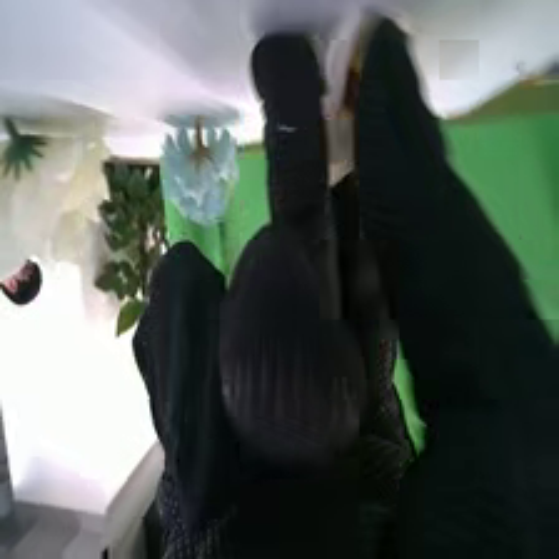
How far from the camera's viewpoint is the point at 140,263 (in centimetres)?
262.4

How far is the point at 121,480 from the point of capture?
2.603 meters

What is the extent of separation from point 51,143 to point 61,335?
2.969m

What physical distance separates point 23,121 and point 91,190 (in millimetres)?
32

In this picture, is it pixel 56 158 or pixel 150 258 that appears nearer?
pixel 56 158

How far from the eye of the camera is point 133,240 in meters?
2.576

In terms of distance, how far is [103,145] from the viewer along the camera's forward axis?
0.482ft

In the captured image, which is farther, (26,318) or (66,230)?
(26,318)

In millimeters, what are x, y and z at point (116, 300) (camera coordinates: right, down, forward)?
(-1536, 121, 2589)

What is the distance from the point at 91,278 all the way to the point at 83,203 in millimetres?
2797

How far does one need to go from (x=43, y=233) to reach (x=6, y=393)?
137.87 inches

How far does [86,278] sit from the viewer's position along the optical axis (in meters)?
2.427

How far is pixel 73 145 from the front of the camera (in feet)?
0.435

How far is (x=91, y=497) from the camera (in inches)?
101.33

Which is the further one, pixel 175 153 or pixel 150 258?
pixel 150 258

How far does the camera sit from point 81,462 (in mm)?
2548

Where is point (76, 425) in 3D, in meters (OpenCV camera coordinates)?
(-1.860, 0.752, 2.519)

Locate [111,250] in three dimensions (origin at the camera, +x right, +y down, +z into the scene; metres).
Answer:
(-1.549, -0.135, 2.533)

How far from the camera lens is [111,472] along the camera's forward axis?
2.568 metres

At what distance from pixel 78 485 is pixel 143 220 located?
4.904 ft

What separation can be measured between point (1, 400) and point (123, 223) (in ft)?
4.854
